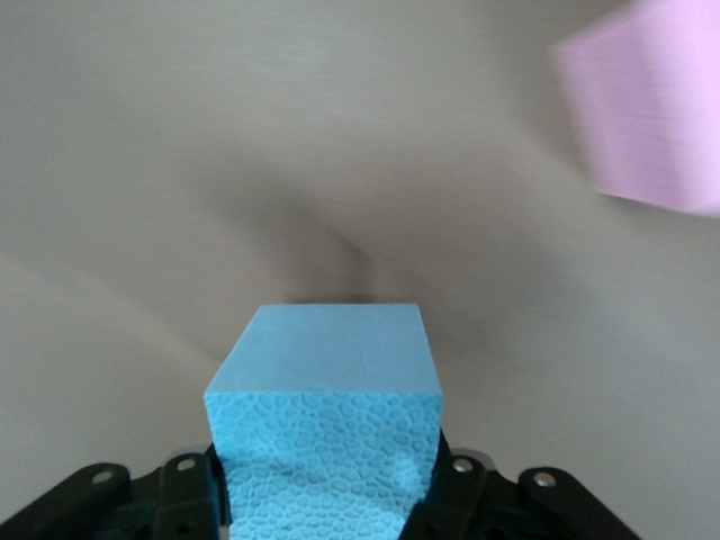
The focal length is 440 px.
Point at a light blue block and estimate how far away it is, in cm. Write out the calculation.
Pixel: (323, 402)
Opposite edges: (209, 422), (439, 422)
Apparent span = 439 − 209 = 230 px
Actual span ≈ 5.9 cm
Depth = focal length × actual span / apparent span = 440 × 5.9 / 230 = 11.3 cm
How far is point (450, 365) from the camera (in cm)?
20.6
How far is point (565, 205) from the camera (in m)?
0.183
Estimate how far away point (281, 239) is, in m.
0.190
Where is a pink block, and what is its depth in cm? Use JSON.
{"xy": [641, 70], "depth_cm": 11.8}
